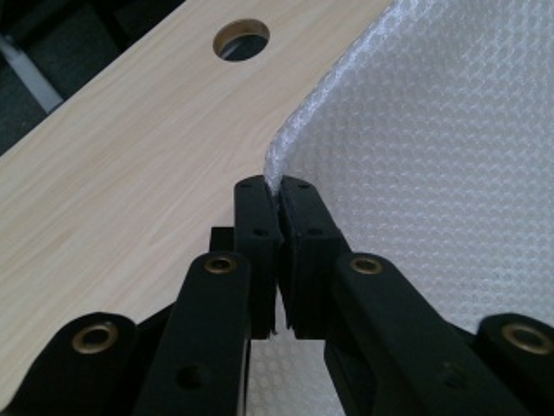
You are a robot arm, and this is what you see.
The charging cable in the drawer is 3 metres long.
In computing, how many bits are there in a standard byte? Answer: A standard byte has eight bits.
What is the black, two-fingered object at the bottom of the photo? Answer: A robot gripper
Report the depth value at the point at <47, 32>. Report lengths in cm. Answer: 138.9 cm.
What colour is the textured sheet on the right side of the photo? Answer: Silvery white
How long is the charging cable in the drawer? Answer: The charging cable in the drawer is 3 metres long.
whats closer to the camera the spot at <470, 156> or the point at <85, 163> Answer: The spot at <470, 156> is the nearer one.
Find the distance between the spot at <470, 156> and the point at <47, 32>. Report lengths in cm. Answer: That's roughly 170.6 cm.
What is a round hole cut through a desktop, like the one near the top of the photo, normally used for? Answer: Passing cables through
